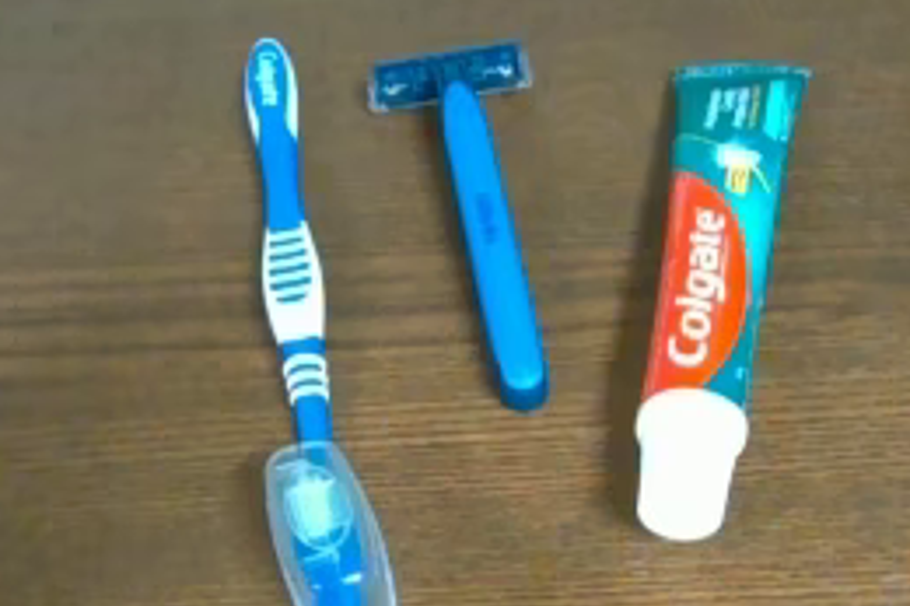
What gripper opening do I need for the toothpaste tube at (x=736, y=96)? Tell me briefly.
roughly 0.8 in
